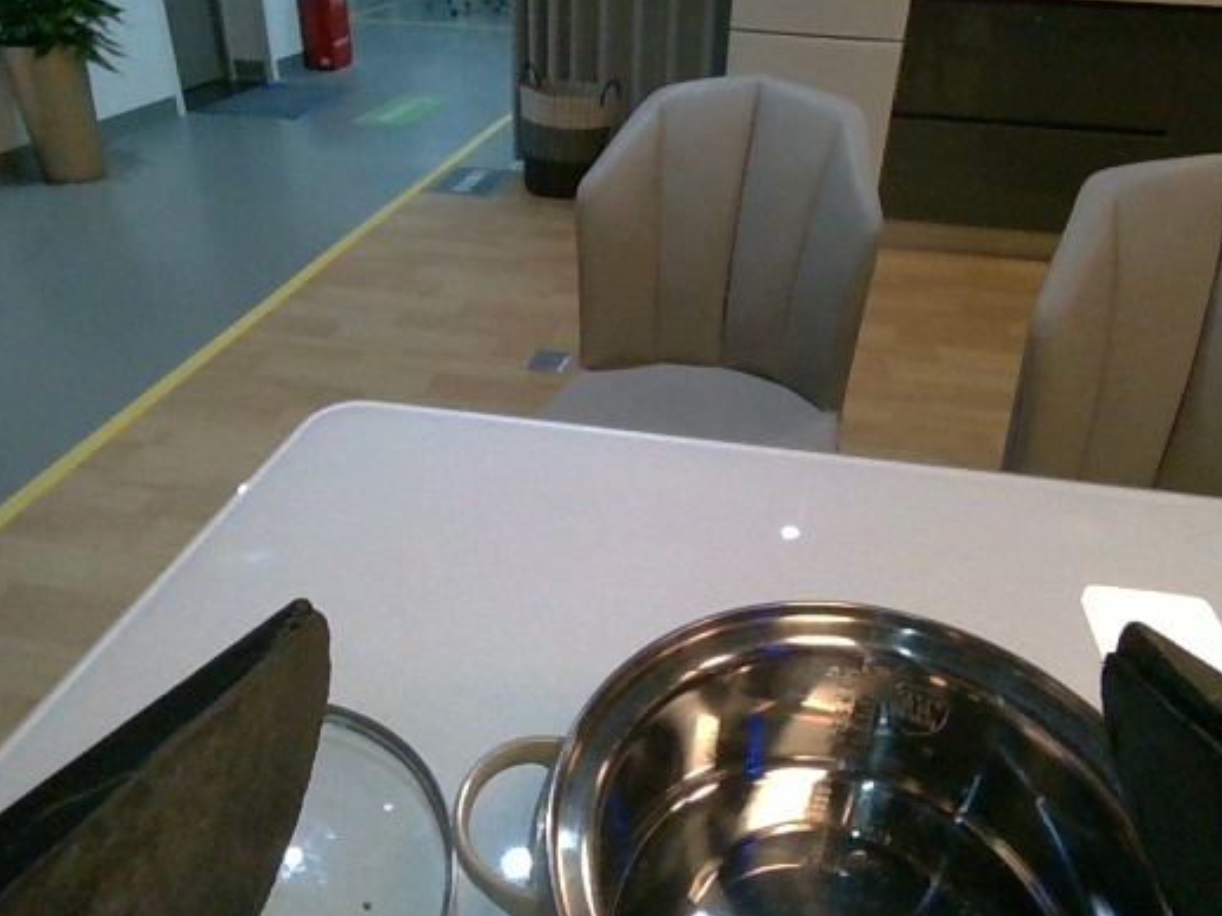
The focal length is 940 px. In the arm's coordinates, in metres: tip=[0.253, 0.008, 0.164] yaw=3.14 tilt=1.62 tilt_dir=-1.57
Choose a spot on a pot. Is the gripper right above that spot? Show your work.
Pot: at (865, 808)
Going straight down, the gripper lands: below the picture
Error right in the picture: about 0.109 m
Error up in the picture: about 0.223 m
Picture right, in the arm's axes = (cos(yaw), sin(yaw)) = (cos(3.14), sin(3.14)) = (-1.000, 0.002)
Picture up, in the arm's axes = (-sin(yaw), cos(yaw)) = (-0.002, -1.000)
Move = error right * picture right + error up * picture up = 0.109 * (-1.000, 0.002) + 0.223 * (-0.002, -1.000) = (-0.109, -0.223) m
Goal = tip + move = (0.253, 0.008) + (-0.109, -0.223) = (0.144, -0.215) m
Distance to move = sqrt((-0.109)^2 + (-0.223)^2) = 0.248 m
Lined up (within 0.02 m)? 0.248 >= 0.02, so no
